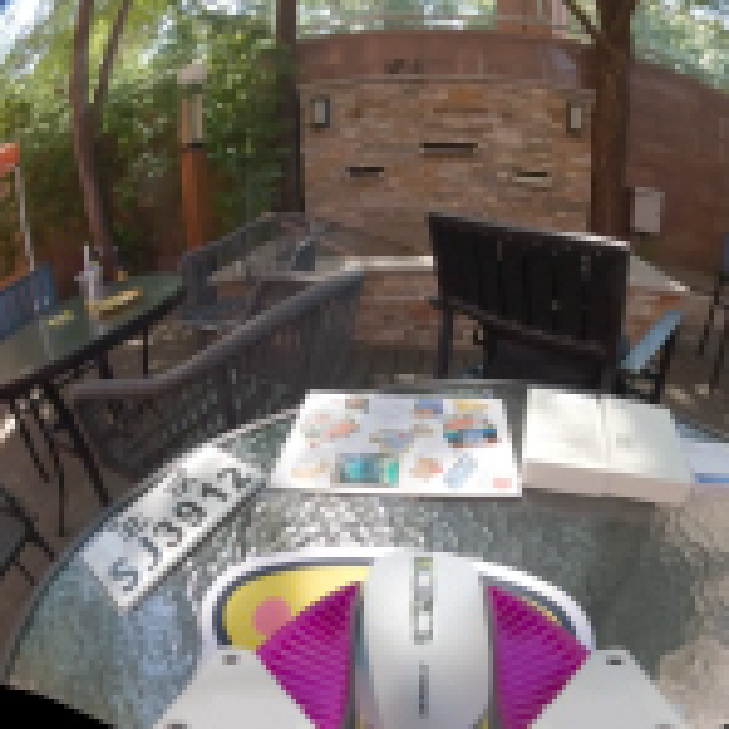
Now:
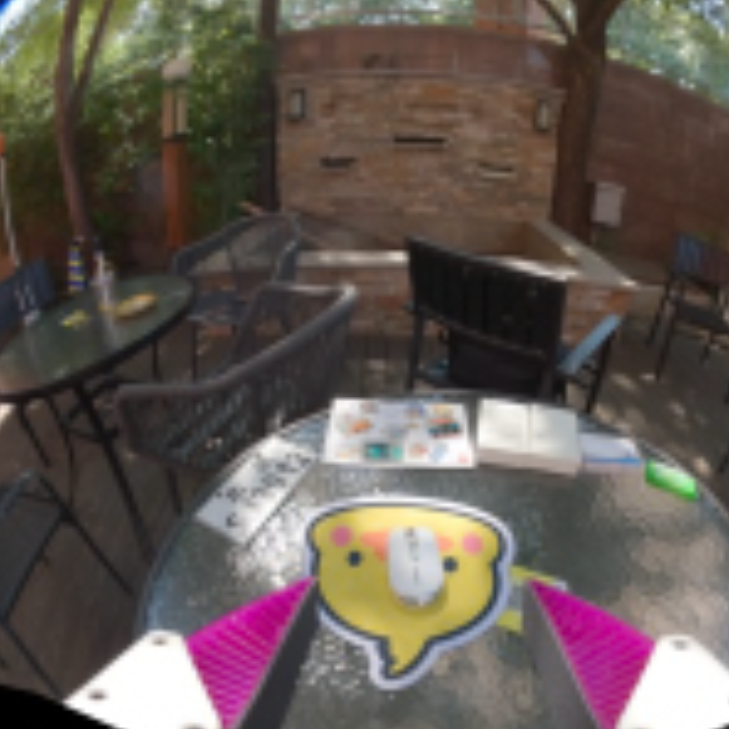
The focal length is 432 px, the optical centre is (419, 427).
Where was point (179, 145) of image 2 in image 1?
[198, 153]
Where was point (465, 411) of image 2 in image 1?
[505, 407]
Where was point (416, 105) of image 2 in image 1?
[444, 110]
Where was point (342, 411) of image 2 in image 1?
[317, 408]
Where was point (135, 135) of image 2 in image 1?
[154, 145]
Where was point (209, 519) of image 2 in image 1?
[92, 564]
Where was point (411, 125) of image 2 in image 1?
[440, 131]
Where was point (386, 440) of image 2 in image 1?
[377, 452]
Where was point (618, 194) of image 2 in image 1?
[656, 199]
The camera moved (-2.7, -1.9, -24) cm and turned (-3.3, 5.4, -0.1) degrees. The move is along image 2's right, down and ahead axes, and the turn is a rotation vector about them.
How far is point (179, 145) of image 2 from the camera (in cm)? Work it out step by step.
In image 1: (198, 153)
Lens distortion: too large to triangulate
Depth ~ 234.2 cm
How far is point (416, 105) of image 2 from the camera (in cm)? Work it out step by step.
In image 1: (444, 110)
Lens distortion: too large to triangulate
Depth ~ 308.0 cm
